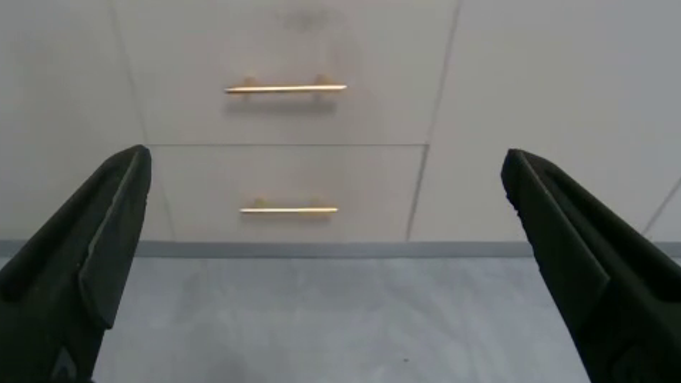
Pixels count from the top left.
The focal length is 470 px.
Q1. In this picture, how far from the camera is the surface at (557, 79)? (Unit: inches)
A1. It's roughly 26.5 inches from the lens.

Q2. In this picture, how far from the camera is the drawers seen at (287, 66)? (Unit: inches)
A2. It's roughly 24.3 inches from the lens.

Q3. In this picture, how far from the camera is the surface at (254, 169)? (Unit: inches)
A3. It's roughly 29.5 inches from the lens.

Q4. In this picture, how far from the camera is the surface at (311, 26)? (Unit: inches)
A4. It's roughly 22.8 inches from the lens.

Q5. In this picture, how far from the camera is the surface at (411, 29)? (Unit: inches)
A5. It's roughly 23.5 inches from the lens.

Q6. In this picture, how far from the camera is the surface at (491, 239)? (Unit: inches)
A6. It's roughly 36.8 inches from the lens.

